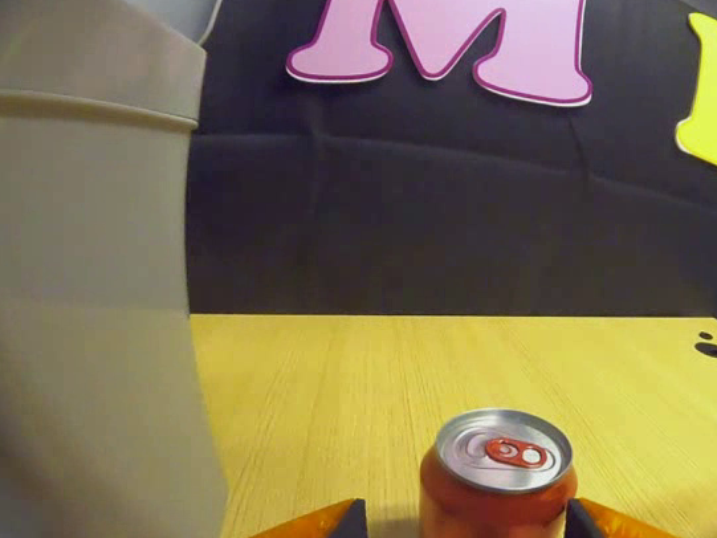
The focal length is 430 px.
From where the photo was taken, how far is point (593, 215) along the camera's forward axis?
494 mm

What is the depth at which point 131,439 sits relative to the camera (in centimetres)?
15.1

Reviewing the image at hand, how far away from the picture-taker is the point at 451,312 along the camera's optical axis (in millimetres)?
558

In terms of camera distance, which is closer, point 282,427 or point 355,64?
point 282,427

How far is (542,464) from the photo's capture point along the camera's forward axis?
129mm

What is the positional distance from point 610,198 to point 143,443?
570 millimetres

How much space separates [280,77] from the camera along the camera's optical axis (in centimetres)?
44.3

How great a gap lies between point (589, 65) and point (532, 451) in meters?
0.514

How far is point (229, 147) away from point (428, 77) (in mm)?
242

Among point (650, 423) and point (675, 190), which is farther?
point (675, 190)

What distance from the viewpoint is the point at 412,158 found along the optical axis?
0.478 meters

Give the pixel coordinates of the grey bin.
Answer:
[28, 305]

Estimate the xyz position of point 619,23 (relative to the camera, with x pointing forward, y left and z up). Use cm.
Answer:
(39.0, -29.8, 39.1)

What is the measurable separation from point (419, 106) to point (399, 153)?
0.066 meters

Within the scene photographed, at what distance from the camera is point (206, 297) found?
0.556 m

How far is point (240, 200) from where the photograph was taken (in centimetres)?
50.0

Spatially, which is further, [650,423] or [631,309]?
[631,309]

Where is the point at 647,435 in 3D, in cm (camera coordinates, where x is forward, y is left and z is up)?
(27.7, -24.6, -16.1)

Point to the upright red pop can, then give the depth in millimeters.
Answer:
(493,510), 119 millimeters
